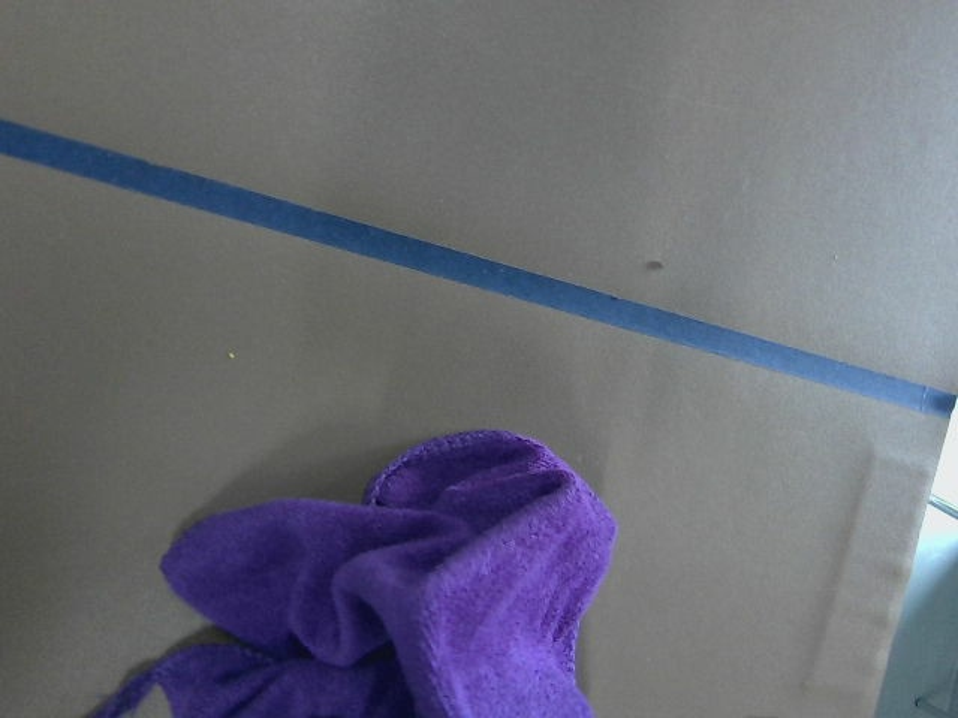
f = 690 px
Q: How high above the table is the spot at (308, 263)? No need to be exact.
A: The spot at (308, 263) is 0mm above the table.
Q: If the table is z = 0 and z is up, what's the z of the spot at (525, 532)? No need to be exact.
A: The spot at (525, 532) is 65mm above the table.
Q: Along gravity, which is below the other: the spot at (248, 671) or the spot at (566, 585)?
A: The one that's lower is the spot at (248, 671).
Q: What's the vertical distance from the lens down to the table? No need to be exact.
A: The camera is 234mm above the table.
